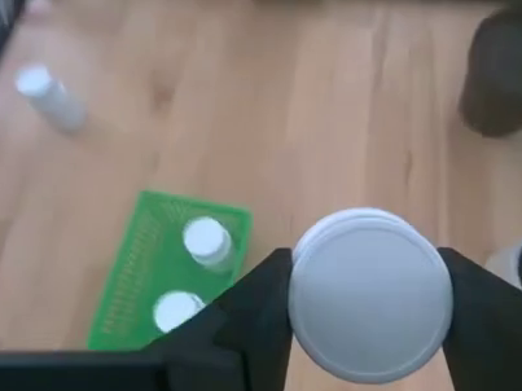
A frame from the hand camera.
| the bottle at x=40, y=87 width, estimated | 37 millimeters |
